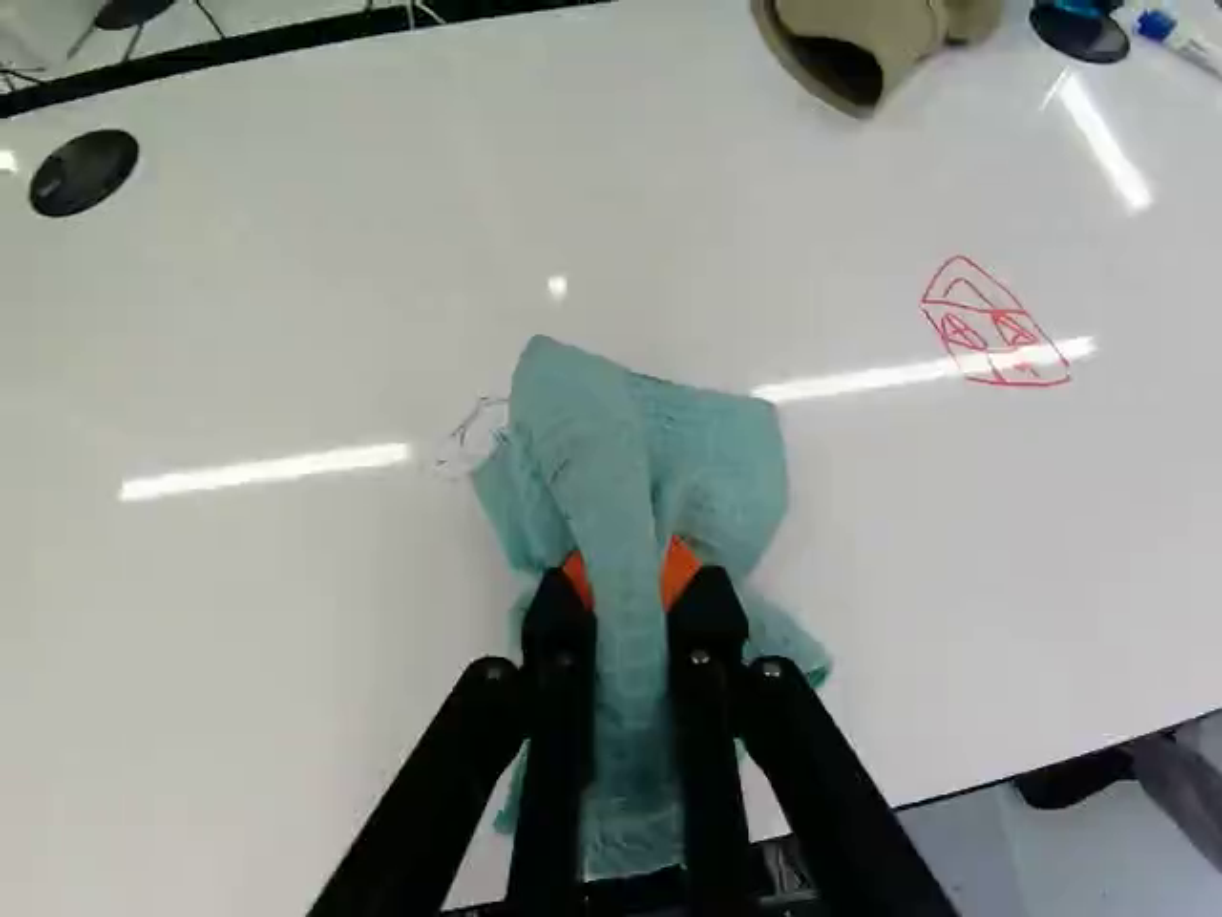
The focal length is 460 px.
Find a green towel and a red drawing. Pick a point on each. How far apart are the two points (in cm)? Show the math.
Green towel: at (613, 459), depth ≈ 13.9 cm
Red drawing: at (990, 335), depth ≈ 28.1 cm
Gap in the image plane ≈ 24.5 cm
Depth gap = 28.1 - 13.9 = 14.2 cm
Straight-line distance = √(gap in the image plane² + depth gap²) = √(24.5² + 14.2²) = 28.3 cm
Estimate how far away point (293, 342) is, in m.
0.281
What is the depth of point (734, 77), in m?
0.351
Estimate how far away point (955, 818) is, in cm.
83.8
